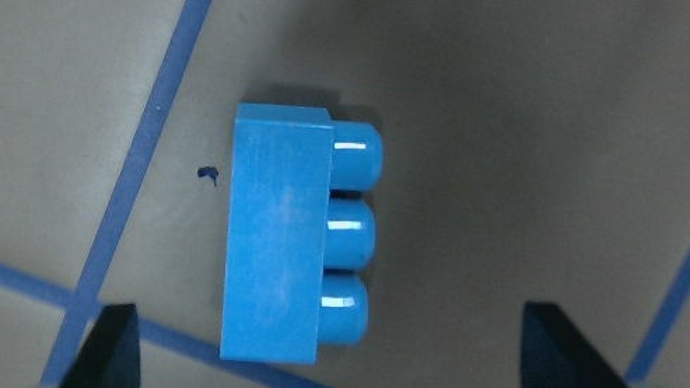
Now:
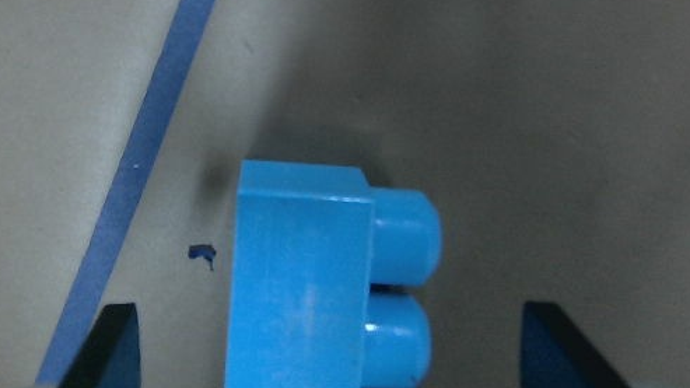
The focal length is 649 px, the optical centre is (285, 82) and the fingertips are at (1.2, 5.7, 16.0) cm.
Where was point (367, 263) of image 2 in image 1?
[328, 171]
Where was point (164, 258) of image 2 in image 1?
[179, 177]
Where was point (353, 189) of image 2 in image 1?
[319, 120]
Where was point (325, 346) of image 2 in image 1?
[298, 231]
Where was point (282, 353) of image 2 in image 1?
[267, 237]
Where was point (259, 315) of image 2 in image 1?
[251, 210]
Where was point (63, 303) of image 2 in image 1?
[103, 212]
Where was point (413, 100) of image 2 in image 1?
[367, 57]
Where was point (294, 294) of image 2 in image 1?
[276, 194]
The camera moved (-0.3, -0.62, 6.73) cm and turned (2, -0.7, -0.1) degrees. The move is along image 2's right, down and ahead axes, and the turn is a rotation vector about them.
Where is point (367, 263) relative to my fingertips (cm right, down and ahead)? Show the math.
In image 1: (328, 171)
Lens distortion: small
Corrected for the turn = (328, 171) rotated by (-2, 0.7, 0.1) degrees = (336, 194)
Parallax in y = 194 - 263 = -69 px
Pixels from centre = 194 - 82 = 112 px
Depth = (focal length · move down - pixels from centre · move ahead) / parallax = (649 · (-0.62) - 112 · 6.73) / (-69) = (-402.38 - 753.76) / (-69) = -1156.14 / (-69) = 16.8 cm
Right of the camera = (x - centre x) · depth / focal length = (367 - 285) · 16.8 / 649 = 2.1 cm
Down from the camera = (y - centre y) · depth / focal length = (263 - 82) · 16.8 / 649 = 4.7 cm
Offset = (right, down, depth) - fingertips = (2.1, 4.7, 16.8) - (1.2, 5.7, 16.0) = (0.9, -1.0, 0.8) cm
Would closing now pinch that exact spot? maybe
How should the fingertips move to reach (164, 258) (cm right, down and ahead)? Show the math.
In image 1: (179, 177)
Lens distortion: small
Corrected for the turn = (179, 177) rotated by (-2, 0.7, 0.1) degrees = (186, 200)
Parallax in y = 200 - 258 = -58 px
Pixels from centre = 200 - 82 = 118 px
Depth = (focal length · move down - pixels from centre · move ahead) / parallax = (649 · (-0.62) - 118 · 6.73) / (-58) = (-402.38 - 794.14) / (-58) = -1196.52 / (-58) = 20.6 cm
Right of the camera = (x - centre x) · depth / focal length = (164 - 285) · 20.6 / 649 = -3.8 cm
Down from the camera = (y - centre y) · depth / focal length = (258 - 82) · 20.6 / 649 = 5.6 cm
Offset = (right, down, depth) - fingertips = (-3.8, 5.6, 20.6) - (1.2, 5.7, 16.0) = (-5.0, -0.1, 4.6) cm
Would closing now pinch that exact spot? no
